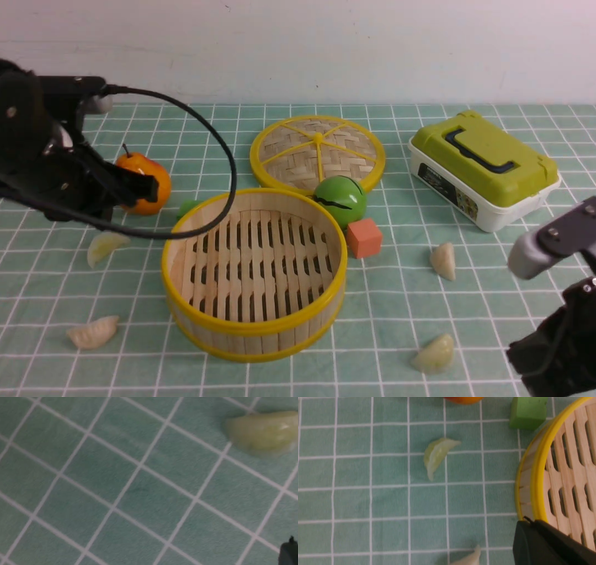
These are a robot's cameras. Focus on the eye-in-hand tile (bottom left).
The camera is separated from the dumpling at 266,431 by twenty-three centimetres.
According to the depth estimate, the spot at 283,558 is ten centimetres from the camera.
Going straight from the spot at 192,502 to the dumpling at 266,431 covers seven centimetres.
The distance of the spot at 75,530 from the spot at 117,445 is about seven centimetres.
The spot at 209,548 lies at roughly twenty-five centimetres from the camera.
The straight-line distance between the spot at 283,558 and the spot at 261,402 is eighteen centimetres.
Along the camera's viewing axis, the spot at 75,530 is twenty-seven centimetres out.
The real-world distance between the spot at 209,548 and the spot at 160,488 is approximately six centimetres.
